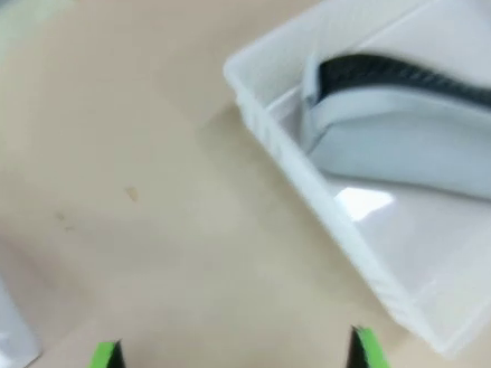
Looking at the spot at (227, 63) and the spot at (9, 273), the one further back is the spot at (9, 273).
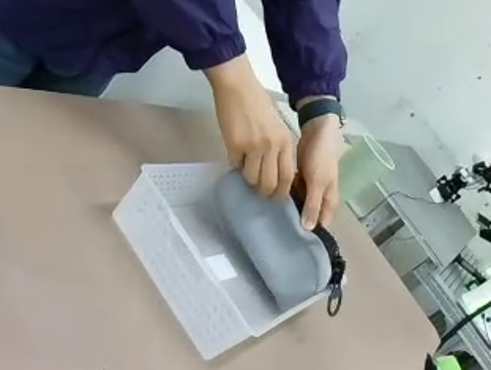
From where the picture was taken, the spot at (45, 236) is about 52.0 centimeters away.
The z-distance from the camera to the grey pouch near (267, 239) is 71.4 centimeters.
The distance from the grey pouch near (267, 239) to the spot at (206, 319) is 18.0 centimeters.
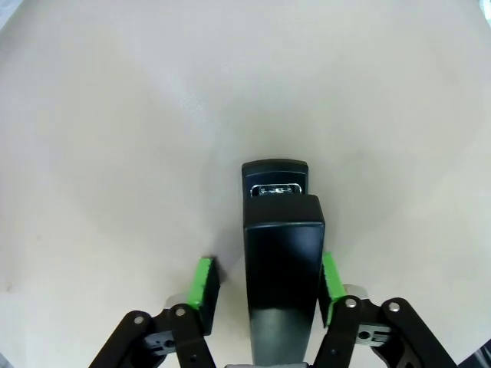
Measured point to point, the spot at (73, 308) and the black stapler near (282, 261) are 17.9 centimeters apart.
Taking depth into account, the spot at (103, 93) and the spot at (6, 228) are 14.2 centimeters apart.
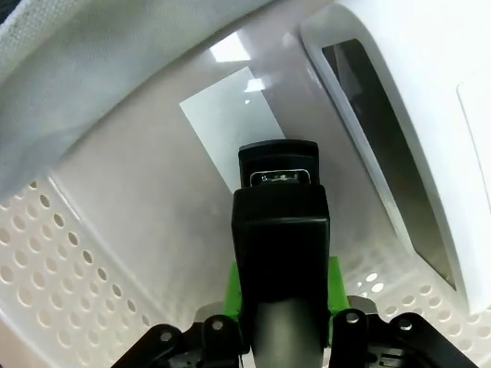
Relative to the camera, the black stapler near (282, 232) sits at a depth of 9.7 centimeters.
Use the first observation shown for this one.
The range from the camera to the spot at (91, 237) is 28.6 centimeters.
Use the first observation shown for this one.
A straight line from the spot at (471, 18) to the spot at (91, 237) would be 40.2 centimeters long.
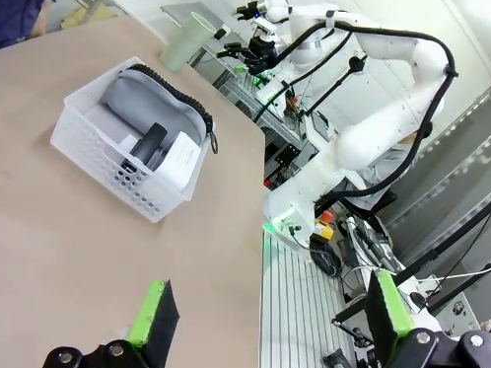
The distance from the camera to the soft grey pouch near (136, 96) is 58.9 centimeters.
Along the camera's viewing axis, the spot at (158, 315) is 11.1 centimeters out.
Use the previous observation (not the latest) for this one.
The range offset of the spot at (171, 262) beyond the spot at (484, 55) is 10.2 centimeters.
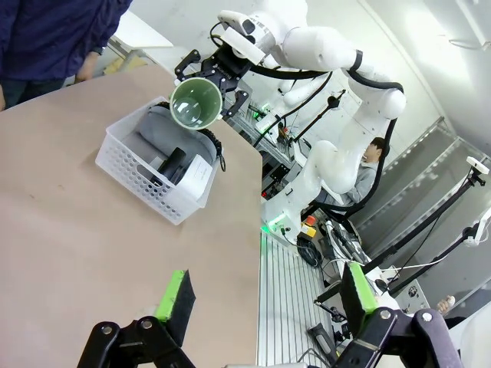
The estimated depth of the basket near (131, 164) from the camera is 43.8 centimeters.
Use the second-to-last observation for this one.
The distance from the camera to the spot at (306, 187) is 104.0 centimeters.
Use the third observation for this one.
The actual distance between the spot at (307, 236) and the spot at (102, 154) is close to 12.0 centimeters.
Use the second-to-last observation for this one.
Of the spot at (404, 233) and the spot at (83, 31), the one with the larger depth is the spot at (404, 233).
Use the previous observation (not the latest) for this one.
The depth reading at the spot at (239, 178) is 80.0 centimeters.
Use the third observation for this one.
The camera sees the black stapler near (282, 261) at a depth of 9.8 centimeters.
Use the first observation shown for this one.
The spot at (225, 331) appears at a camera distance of 27.4 centimeters.
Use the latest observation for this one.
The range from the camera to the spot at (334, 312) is 80.5 centimeters.
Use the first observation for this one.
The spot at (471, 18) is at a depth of 33.7 centimeters.
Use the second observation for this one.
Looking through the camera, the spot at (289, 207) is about 72.7 centimeters away.
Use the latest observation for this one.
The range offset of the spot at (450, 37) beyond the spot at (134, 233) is 148.4 centimeters.
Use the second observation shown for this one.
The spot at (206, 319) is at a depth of 56.1 centimeters.
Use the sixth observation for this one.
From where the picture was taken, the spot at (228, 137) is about 101.9 centimeters away.
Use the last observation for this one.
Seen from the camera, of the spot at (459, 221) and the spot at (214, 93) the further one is the spot at (459, 221).
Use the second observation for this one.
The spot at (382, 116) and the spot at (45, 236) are 309.8 centimeters apart.
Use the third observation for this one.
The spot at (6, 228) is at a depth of 16.0 centimeters.
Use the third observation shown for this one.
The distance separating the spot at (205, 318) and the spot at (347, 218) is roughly 9.3 centimeters.
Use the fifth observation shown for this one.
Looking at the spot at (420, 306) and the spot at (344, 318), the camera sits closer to the spot at (344, 318).
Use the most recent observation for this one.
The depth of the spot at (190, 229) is 52.4 centimeters.
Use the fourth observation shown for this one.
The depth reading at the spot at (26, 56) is 6.5 centimeters.
